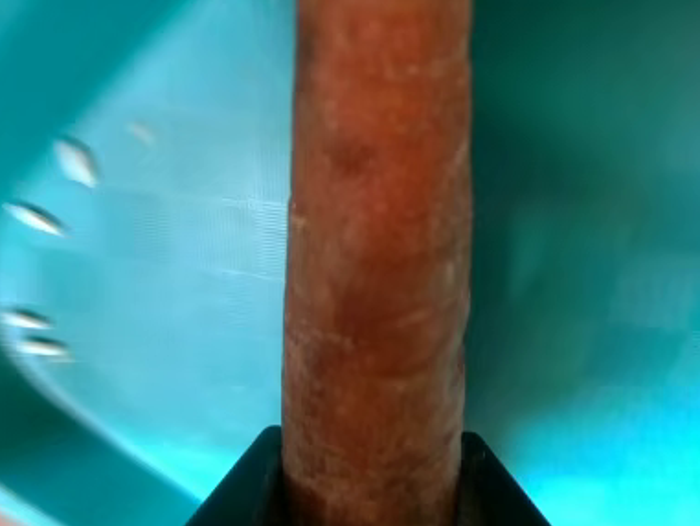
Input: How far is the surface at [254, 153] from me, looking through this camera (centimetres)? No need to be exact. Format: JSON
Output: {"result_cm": 8}
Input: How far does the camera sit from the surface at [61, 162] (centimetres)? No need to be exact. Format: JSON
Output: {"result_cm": 9}
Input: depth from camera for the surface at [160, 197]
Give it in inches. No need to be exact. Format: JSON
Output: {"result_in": 4}
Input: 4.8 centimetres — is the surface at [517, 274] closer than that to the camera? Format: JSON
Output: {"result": false}
